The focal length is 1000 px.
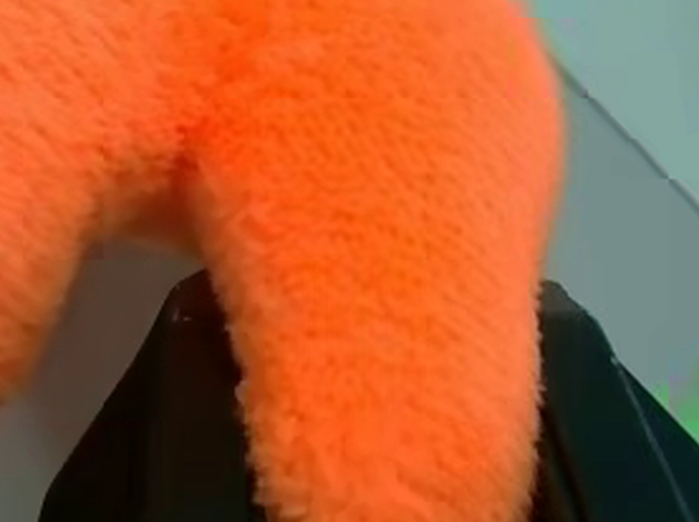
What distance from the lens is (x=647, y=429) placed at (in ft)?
0.239

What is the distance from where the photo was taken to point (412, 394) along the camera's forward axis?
6.4 centimetres

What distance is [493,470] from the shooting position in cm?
6.5

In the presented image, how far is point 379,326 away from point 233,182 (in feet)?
0.050

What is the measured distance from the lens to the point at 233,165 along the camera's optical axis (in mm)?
72

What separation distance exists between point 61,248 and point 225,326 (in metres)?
0.016

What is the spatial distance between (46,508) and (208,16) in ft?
0.125

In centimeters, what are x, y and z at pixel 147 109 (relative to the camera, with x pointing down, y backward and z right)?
(-1.1, -7.1, -1.5)

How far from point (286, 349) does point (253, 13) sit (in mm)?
27

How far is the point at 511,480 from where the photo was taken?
66 millimetres

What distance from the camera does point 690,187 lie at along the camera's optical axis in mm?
242

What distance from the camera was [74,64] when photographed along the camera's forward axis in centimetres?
6.8

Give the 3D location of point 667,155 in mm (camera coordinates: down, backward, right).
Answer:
(-26, -243, 75)

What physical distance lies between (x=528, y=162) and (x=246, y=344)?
0.087ft

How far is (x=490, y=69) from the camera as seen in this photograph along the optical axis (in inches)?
3.11

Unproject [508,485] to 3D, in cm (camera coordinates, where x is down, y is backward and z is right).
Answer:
(1.4, -6.6, 1.0)

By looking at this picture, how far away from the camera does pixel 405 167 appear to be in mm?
71
